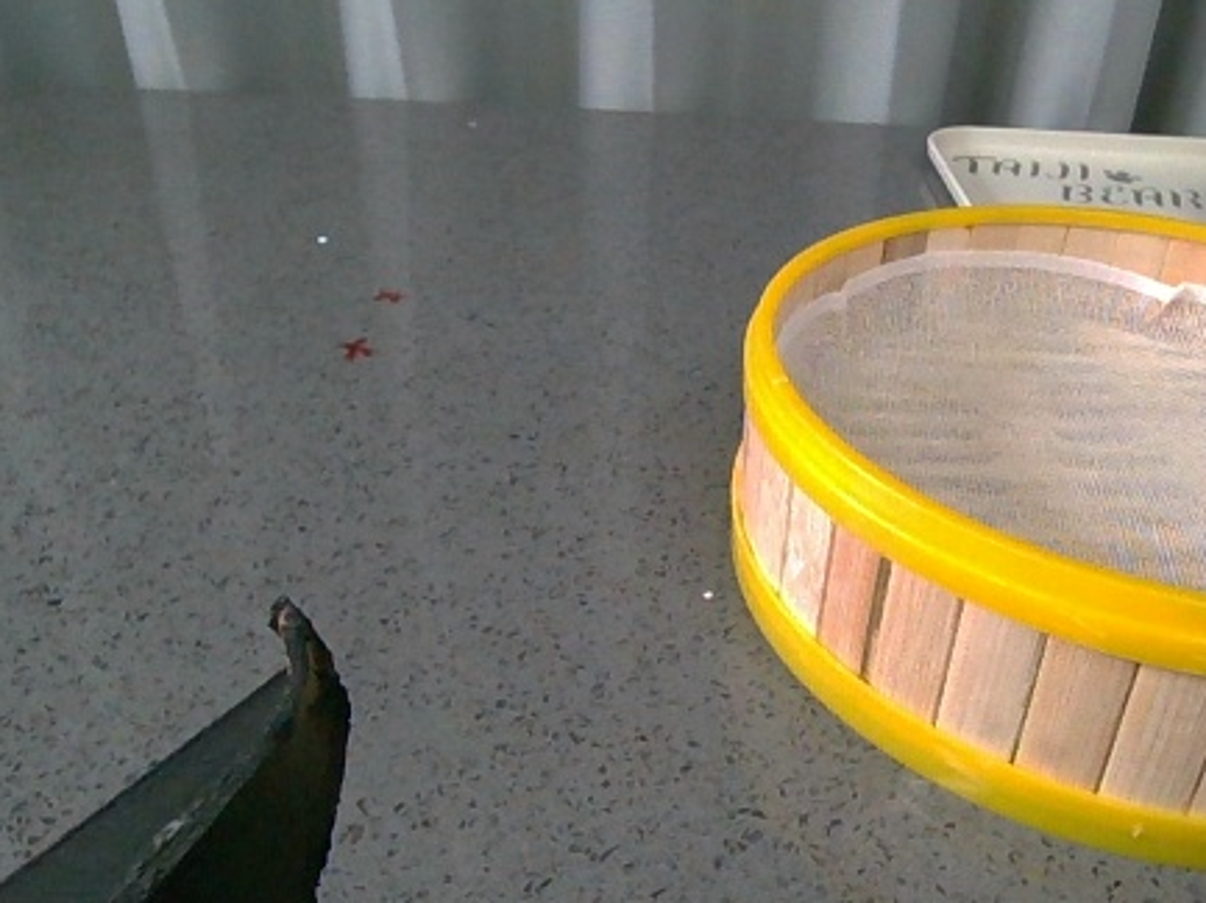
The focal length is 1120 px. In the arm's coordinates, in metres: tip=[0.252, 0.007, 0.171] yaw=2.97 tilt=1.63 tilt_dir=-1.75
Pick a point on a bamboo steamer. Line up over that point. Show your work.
Bamboo steamer: at (1070, 692)
Going straight down, the gripper lands: below the image
Offset right in the image ≈ 0.068 m
Offset up in the image ≈ 0.097 m
Image right, in the arm's axes = (cos(yaw), sin(yaw)) = (cos(2.97), sin(2.97)) = (-0.985, 0.171)
Image up, in the arm's axes = (-sin(yaw), cos(yaw)) = (-0.171, -0.985)
Move = offset right · image right + offset up · image up = 0.068 · (-0.985, 0.171) + 0.097 · (-0.171, -0.985) = (-0.084, -0.084) m
Goal = tip + move = (0.252, 0.007) + (-0.084, -0.084) = (0.168, -0.077) m
Distance to move = √((-0.084)² + (-0.084)²) = 0.119 m
Lined up before the move (within 0.02 m)? 0.119 ≥ 0.02, so no
